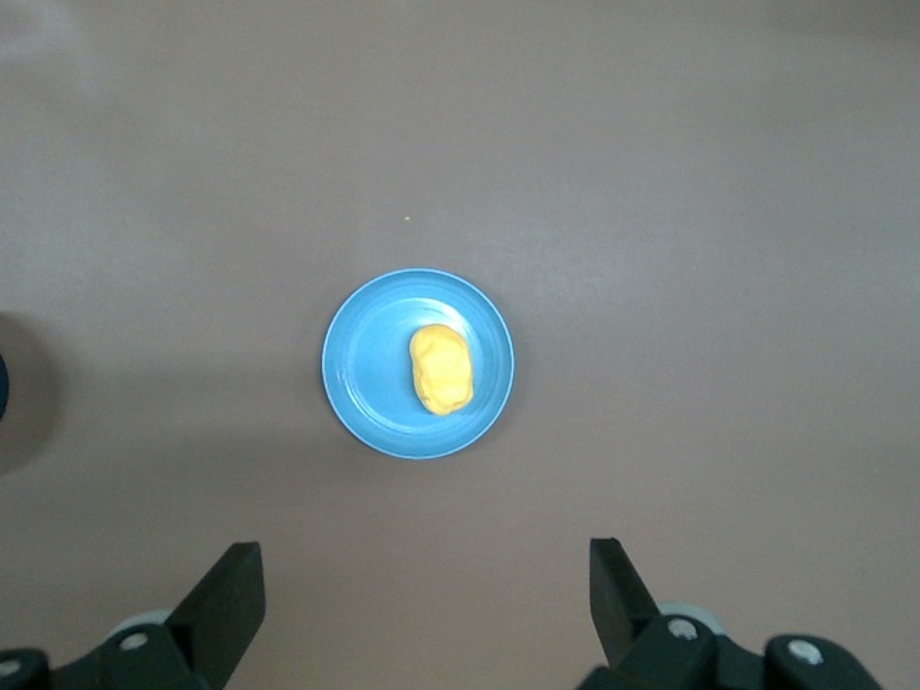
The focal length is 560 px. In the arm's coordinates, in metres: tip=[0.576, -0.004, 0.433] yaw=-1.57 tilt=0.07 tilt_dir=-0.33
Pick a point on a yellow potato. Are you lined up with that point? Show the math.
Yellow potato: at (442, 365)
Where the gripper would land: (440, 387)
Gap right in the picture ≈ 0.002 m
Gap up in the picture ≈ 0.022 m
Picture right, in the arm's axes = (cos(yaw), sin(yaw)) = (cos(-1.57), sin(-1.57)) = (0.001, -1.000)
Picture up, in the arm's axes = (-sin(yaw), cos(yaw)) = (1.000, 0.001)
Move = gap right × picture right + gap up × picture up = 0.002 × (0.001, -1.000) + 0.022 × (1.000, 0.001) = (0.022, -0.002) m
Goal = tip + move = (0.576, -0.004) + (0.022, -0.002) = (0.598, -0.006) m
Distance to move = √(0.022² + (-0.002)²) = 0.022 m
Lined up (within 0.02 m)? 0.022 ≥ 0.02, so no
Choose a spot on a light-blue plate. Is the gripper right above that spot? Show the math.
Light-blue plate: at (375, 401)
Where the gripper would land: (440, 387)
Gap right in the picture ≈ -0.069 m
Gap up in the picture ≈ -0.019 m
Picture right, in the arm's axes = (cos(yaw), sin(yaw)) = (cos(-1.57), sin(-1.57)) = (0.001, -1.000)
Picture up, in the arm's axes = (-sin(yaw), cos(yaw)) = (1.000, 0.001)
Move = gap right × picture right + gap up × picture up = -0.069 × (0.001, -1.000) + (-0.019) × (1.000, 0.001) = (-0.019, 0.069) m
Goal = tip + move = (0.576, -0.004) + (-0.019, 0.069) = (0.557, 0.065) m
Distance to move = √((-0.019)² + 0.069²) = 0.072 m
Lined up (within 0.02 m)? 0.072 ≥ 0.02, so no
